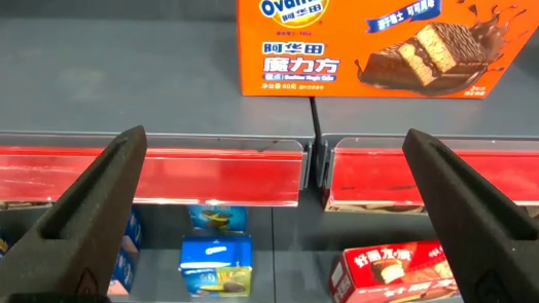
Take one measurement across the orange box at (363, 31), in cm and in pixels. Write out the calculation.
Real size ≈ 17.5 cm
Edges: (238, 31), (535, 31)
Apparent size = 535 - 238 = 297 px
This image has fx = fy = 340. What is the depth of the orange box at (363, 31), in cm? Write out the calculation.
Depth = focal length × real size / apparent size = 340 × 17.5 / 297 = 20.0 cm
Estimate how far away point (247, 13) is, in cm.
19.2
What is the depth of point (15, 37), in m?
0.288
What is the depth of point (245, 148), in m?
0.217
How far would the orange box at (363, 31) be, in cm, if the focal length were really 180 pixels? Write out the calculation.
Depth = focal length × real size / apparent size = 180 × 17.5 / 297 = 10.6 cm
